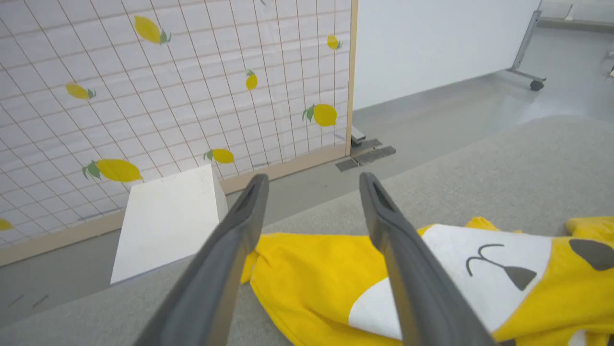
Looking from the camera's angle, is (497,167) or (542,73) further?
(542,73)

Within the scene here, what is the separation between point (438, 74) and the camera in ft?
3.58

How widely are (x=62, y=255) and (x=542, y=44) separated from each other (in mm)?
2977

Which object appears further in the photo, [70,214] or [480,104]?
[480,104]

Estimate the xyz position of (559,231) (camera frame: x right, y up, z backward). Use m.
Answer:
(0.257, -0.068, -0.223)

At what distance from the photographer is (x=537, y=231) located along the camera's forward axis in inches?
8.89

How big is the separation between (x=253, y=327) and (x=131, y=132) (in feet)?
1.89

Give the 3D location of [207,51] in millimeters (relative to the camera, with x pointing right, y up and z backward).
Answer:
(-217, 256, -529)

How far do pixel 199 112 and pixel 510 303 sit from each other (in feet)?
2.12

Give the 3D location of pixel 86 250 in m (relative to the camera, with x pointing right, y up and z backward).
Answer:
(-0.635, -0.251, -0.664)

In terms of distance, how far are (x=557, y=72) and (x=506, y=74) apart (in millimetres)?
311

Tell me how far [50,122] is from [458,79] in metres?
1.52

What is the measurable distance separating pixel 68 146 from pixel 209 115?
32.3cm

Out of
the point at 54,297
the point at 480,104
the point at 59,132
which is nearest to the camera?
the point at 59,132

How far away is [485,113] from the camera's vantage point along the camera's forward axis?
41.85 inches

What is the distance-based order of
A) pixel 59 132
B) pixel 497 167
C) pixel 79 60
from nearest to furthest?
pixel 497 167, pixel 79 60, pixel 59 132

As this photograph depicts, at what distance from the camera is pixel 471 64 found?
114.2 centimetres

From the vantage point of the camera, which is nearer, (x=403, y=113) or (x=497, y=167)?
(x=497, y=167)

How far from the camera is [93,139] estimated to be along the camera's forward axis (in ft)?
1.77

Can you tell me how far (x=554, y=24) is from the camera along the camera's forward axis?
199.5 cm

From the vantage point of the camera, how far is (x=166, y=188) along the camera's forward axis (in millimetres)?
640

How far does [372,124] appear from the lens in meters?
1.06

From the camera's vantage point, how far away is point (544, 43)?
168.9cm
